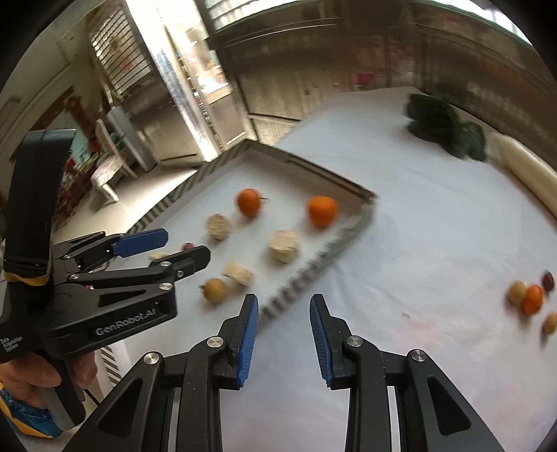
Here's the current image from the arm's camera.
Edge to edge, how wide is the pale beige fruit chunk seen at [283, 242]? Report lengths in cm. 3.0 centimetres
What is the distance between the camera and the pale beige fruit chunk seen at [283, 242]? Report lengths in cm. 20.2 centimetres
